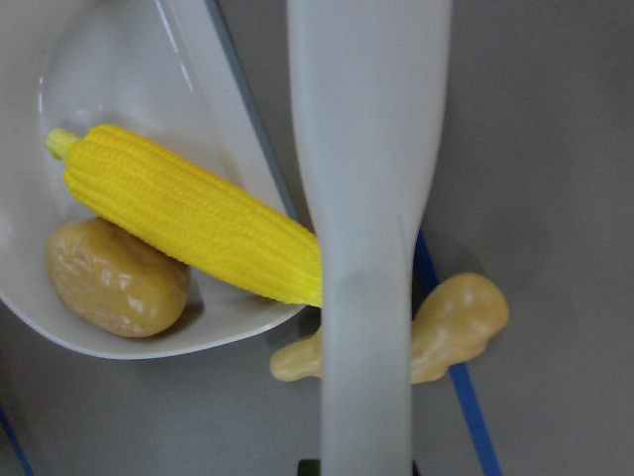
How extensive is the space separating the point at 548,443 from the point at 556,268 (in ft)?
0.319

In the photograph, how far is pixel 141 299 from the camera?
0.838 feet

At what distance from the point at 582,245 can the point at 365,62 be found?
16.0 cm

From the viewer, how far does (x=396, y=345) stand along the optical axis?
0.107m

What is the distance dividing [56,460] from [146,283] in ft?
0.791

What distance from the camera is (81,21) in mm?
273

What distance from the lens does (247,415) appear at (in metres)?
0.303

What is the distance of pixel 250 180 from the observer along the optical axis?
25.9 cm

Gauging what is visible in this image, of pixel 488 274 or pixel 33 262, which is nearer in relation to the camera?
pixel 488 274

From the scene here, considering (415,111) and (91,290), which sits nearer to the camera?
(415,111)

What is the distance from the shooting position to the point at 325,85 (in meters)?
0.108

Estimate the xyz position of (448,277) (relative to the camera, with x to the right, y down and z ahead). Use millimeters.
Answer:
(67, 21, 237)

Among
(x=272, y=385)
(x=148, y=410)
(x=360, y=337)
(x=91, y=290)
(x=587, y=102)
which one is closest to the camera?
(x=360, y=337)

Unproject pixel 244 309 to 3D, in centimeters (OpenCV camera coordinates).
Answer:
(-4.5, 4.4, 27.7)

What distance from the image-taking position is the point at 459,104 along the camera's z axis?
215mm

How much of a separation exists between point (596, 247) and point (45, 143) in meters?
0.326

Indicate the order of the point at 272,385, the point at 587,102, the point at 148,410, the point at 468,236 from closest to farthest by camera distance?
the point at 587,102, the point at 468,236, the point at 272,385, the point at 148,410

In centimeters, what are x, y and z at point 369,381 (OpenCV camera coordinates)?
(1.2, 3.3, 10.6)

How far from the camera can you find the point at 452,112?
0.217m

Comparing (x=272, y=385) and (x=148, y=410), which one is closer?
(x=272, y=385)

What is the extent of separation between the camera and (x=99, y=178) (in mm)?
252

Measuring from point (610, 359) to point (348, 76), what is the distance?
0.658ft

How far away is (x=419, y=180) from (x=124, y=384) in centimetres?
30.3
